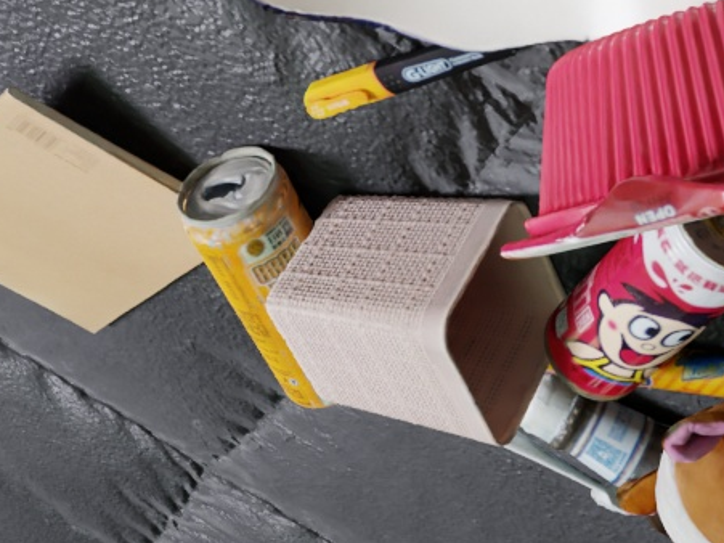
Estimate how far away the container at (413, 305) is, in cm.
71.5
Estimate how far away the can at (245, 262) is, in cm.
77.2
